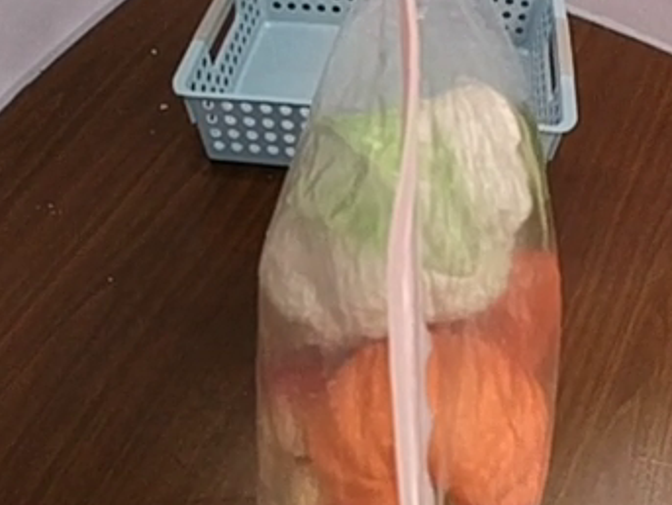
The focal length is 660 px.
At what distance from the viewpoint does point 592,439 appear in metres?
0.39

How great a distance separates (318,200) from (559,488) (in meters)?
0.29

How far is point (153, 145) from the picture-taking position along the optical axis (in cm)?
55.0

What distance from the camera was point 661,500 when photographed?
1.201ft

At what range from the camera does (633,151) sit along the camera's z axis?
0.54 meters

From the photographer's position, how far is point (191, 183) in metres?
0.52

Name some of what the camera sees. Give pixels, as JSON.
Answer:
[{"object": "zipper", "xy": [406, 278]}]

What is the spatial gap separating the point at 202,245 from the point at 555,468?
29.6 centimetres

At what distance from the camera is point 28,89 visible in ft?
1.98

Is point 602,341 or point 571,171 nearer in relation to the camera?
point 602,341

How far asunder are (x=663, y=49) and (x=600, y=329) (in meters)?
0.42

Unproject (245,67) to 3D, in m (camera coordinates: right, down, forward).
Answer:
(-0.086, -0.172, 0.596)

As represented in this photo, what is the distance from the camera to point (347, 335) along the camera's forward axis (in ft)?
0.56

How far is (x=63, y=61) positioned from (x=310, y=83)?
267 millimetres

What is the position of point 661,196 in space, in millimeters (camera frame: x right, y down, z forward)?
(272, -49, 506)

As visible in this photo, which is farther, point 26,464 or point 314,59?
point 314,59

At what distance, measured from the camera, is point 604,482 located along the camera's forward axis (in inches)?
14.81

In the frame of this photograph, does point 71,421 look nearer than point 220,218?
Yes
